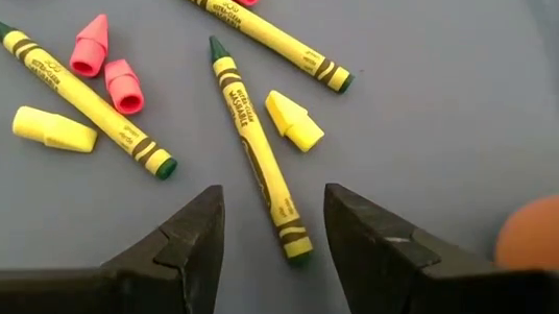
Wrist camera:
The horizontal and vertical correction to target the yellow crayon at pixel (291, 231) is 6 millimetres right and 10 millimetres down.
